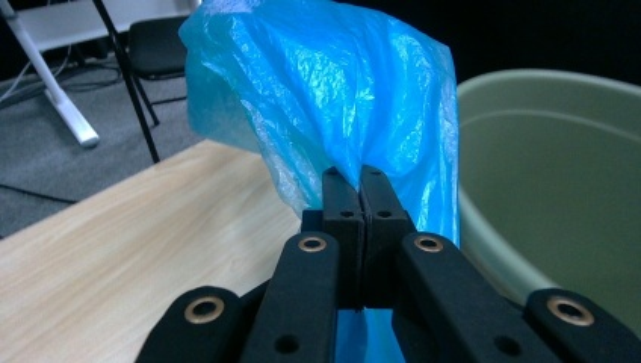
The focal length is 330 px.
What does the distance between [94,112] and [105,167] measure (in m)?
0.400

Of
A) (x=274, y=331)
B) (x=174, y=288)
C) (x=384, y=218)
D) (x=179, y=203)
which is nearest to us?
(x=274, y=331)

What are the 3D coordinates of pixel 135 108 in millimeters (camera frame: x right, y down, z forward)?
(-571, -227, 1012)

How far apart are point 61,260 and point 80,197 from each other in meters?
0.994

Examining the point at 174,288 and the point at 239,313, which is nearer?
the point at 239,313

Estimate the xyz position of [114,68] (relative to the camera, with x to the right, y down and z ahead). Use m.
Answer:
(-1.090, -0.598, 1.729)

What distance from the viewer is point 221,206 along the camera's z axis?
38.5 cm

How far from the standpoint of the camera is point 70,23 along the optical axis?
138.7 centimetres

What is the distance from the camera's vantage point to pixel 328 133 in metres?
0.117

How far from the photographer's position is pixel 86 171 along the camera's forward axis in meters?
1.223

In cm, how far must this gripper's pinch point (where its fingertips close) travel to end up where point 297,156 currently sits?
2.9

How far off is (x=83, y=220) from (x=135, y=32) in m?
0.961

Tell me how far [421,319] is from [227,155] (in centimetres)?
41.1

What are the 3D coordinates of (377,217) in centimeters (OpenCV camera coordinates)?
(1.4, 0.9, 8.2)

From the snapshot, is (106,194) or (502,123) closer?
(502,123)

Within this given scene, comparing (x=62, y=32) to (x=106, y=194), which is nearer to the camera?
(x=106, y=194)

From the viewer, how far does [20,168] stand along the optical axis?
1.215 m

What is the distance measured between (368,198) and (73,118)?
1.678m

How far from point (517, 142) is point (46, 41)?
5.786ft

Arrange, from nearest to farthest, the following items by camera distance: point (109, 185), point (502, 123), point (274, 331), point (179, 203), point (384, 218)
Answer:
point (274, 331)
point (384, 218)
point (502, 123)
point (179, 203)
point (109, 185)

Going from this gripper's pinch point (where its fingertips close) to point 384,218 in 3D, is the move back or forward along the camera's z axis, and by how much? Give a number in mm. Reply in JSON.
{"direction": "back", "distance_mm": 32}

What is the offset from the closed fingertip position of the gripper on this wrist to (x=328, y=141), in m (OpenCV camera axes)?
(-0.007, -0.021, 0.003)

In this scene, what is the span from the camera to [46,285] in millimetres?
307

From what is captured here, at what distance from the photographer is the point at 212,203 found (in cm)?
38.6

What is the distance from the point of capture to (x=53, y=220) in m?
0.358

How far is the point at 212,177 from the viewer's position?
416mm

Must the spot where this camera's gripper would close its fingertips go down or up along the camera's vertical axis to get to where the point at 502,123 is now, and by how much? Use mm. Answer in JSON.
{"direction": "up", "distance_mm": 49}
